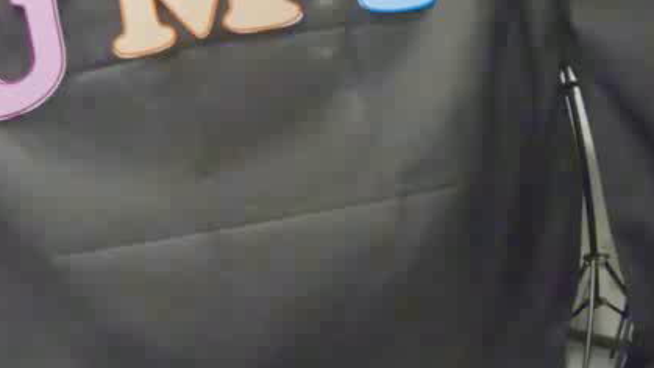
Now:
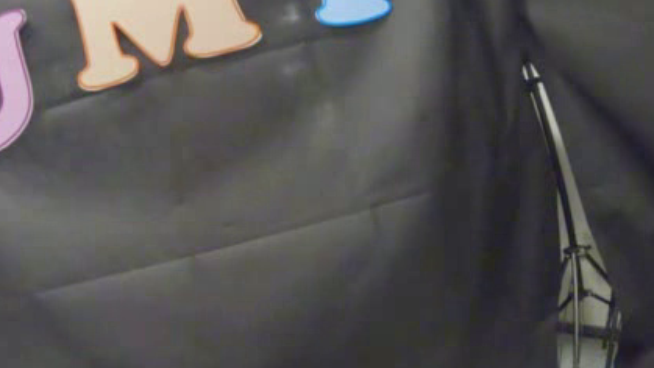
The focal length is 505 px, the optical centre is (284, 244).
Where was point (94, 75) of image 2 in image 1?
[129, 42]
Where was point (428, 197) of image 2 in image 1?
[456, 191]
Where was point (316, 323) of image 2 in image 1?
[331, 309]
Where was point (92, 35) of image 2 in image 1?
[131, 2]
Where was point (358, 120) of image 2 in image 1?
[393, 108]
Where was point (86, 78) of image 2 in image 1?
[121, 45]
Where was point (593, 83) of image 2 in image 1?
[630, 92]
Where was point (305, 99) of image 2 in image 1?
[341, 82]
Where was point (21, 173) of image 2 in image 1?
[46, 136]
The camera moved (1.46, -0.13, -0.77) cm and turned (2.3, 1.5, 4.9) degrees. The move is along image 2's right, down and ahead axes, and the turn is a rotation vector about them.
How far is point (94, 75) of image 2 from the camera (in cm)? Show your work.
Match in image 1: (129, 42)
Lens distortion: too large to triangulate
Estimated depth ≈ 75.8 cm
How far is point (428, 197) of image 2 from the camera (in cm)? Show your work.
Match in image 1: (456, 191)
Lens distortion: too large to triangulate
Estimated depth ≈ 80.0 cm
